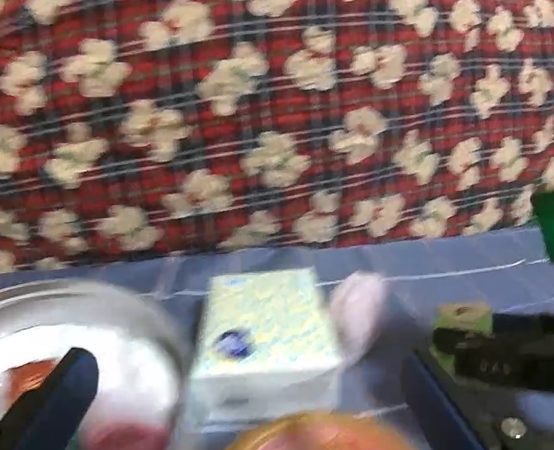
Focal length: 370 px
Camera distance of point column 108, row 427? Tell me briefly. That's 14.9 cm.
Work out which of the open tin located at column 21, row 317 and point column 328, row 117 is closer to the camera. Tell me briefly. Going with the open tin located at column 21, row 317.
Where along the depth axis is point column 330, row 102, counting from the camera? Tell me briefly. About 41.8 cm from the camera.
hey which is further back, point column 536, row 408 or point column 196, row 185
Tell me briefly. Point column 196, row 185 is the more distant one.
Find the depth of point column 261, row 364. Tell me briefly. It's about 21.0 cm away.
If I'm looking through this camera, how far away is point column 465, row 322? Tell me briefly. Looks like 24.9 cm.
